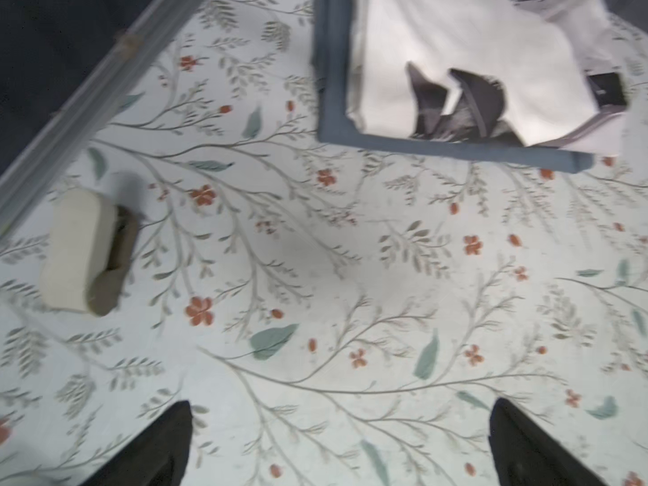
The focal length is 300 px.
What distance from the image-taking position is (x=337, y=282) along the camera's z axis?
0.22 m

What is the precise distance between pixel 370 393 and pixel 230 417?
9.0cm

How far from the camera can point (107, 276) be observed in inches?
7.26

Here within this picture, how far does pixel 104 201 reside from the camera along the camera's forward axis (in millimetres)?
174

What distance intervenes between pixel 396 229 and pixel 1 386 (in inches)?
10.21

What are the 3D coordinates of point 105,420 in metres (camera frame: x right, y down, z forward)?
(-0.126, 0.097, 0.181)

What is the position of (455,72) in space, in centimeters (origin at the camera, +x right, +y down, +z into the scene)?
(9.4, -11.4, 21.2)

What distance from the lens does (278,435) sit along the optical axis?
0.620 feet

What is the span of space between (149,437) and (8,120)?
28.5 cm

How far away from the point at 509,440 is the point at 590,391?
0.700 ft

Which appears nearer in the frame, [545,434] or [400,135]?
[545,434]

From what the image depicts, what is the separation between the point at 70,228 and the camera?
0.17 meters

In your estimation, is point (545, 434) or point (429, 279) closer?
point (545, 434)

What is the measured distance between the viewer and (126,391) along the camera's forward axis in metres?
0.19

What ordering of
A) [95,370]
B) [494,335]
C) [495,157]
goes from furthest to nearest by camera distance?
[495,157], [494,335], [95,370]

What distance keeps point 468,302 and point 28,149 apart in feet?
1.23

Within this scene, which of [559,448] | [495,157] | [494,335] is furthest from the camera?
[495,157]

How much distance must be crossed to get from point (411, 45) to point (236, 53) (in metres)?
0.14

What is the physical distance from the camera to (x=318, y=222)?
0.23 metres

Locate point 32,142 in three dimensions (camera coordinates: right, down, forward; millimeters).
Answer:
(-240, -78, 263)

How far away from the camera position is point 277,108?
0.24 m

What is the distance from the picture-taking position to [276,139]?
23.8cm

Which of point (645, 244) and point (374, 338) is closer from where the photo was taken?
point (374, 338)
